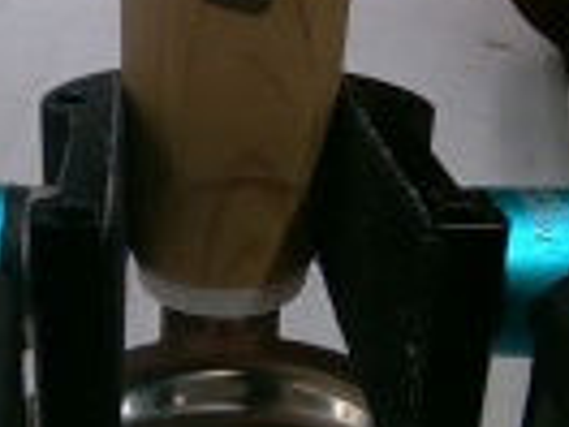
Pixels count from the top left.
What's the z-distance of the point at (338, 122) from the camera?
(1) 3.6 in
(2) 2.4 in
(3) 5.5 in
(1) 3.6 in

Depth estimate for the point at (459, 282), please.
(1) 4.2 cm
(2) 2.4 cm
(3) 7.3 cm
(3) 7.3 cm

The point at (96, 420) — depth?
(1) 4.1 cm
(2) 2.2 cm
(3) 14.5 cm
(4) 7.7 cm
(4) 7.7 cm

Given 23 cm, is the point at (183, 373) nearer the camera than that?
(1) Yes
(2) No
(1) Yes

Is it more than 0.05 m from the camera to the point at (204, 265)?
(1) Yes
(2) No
(1) Yes

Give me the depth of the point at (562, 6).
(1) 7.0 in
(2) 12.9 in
(2) 12.9 in

